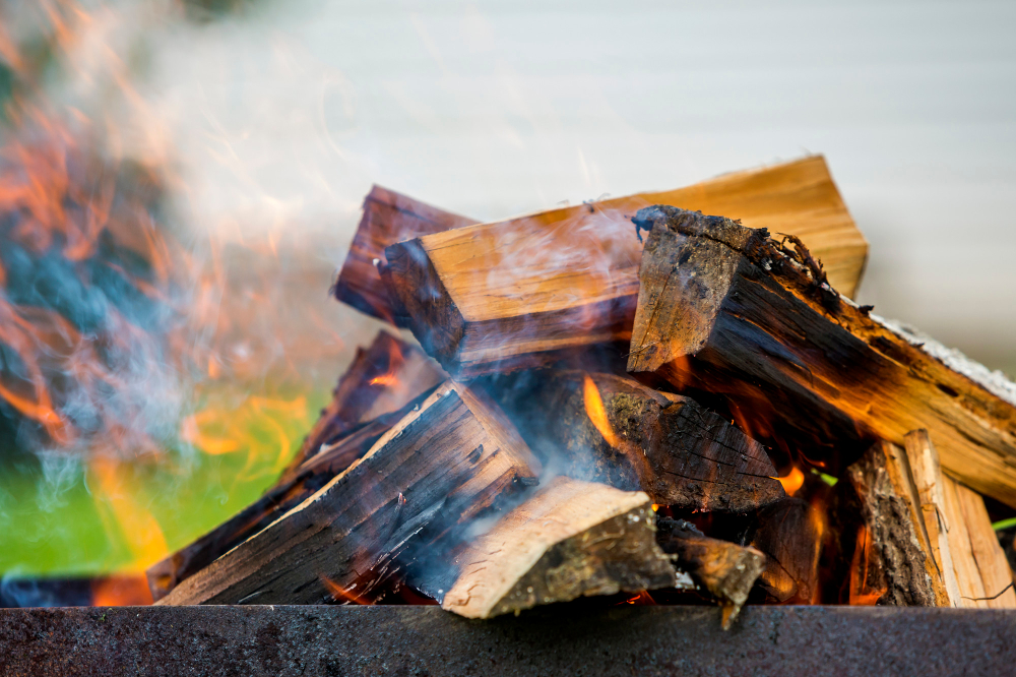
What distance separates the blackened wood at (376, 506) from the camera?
Approx. 35.7 centimetres.
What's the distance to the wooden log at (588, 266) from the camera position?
Approx. 41.1 centimetres.
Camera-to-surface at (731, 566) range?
Approx. 27.9 centimetres.
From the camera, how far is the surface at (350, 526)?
Approx. 35.8 centimetres.
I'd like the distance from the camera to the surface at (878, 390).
Approx. 37.9 centimetres.
